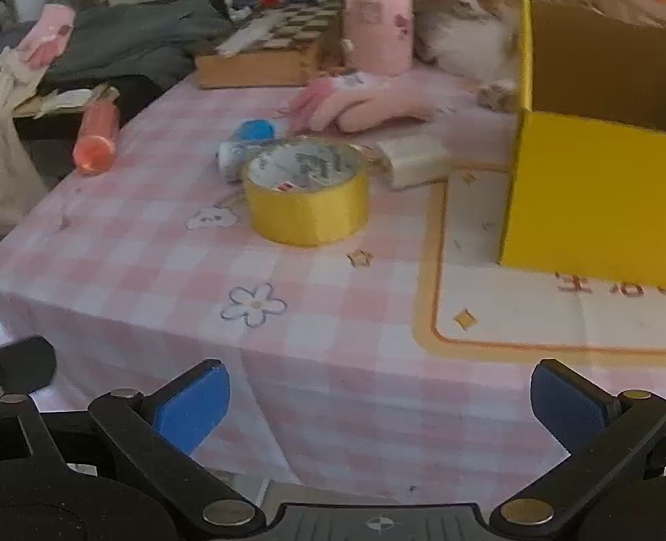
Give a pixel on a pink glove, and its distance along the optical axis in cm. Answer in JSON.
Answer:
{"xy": [367, 106], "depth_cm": 44.8}

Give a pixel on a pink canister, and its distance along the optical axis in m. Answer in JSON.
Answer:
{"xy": [378, 7], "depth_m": 0.519}

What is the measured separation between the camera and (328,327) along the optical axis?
0.293m

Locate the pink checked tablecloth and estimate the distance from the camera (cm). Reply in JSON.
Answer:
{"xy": [136, 260], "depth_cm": 35.1}

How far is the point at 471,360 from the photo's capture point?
0.266 meters

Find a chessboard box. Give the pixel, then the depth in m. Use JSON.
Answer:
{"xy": [272, 53], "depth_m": 0.551}

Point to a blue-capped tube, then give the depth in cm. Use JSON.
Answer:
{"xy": [244, 145], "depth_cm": 40.0}

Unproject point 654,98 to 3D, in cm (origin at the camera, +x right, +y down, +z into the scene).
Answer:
(29.8, -15.8, 38.5)

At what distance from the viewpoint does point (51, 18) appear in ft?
2.271

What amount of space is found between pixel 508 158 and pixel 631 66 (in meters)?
0.147

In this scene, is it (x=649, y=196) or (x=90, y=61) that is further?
(x=90, y=61)

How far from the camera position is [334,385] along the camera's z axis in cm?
28.1

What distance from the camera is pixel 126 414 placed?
0.083m

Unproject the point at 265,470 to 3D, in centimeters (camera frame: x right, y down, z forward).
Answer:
(-5.9, 16.7, 40.1)

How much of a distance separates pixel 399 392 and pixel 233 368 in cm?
10.0

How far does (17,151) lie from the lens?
62.8cm

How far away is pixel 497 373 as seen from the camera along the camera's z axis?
258mm

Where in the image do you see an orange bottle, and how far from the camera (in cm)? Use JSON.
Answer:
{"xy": [96, 136], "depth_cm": 43.5}

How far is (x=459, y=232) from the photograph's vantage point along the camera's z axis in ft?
1.141

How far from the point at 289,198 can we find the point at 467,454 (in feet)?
0.651

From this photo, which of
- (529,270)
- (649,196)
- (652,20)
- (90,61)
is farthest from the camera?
(90,61)

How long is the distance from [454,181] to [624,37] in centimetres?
20.5

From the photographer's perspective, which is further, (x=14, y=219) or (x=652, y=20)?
(x=14, y=219)
